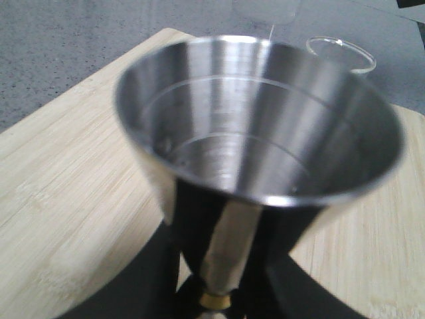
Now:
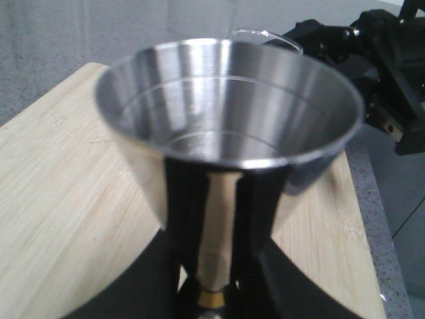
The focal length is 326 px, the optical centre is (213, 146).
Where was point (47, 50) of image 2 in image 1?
[125, 13]
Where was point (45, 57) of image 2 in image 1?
[123, 20]
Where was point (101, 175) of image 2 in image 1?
hidden
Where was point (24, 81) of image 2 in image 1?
[104, 40]
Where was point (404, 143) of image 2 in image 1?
moved
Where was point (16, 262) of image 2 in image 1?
[100, 204]
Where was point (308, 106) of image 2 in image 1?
moved
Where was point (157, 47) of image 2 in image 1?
moved
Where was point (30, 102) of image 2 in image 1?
[109, 60]
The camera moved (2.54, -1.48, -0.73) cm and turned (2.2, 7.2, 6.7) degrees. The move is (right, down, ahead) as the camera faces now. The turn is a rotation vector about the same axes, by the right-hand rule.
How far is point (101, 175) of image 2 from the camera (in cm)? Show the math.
Match in image 1: hidden, so can't triangulate
Depth by eye: about 22.9 cm
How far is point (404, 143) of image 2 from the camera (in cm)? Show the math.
Match in image 1: it moved, so can't triangulate
Depth by eye: about 19.5 cm
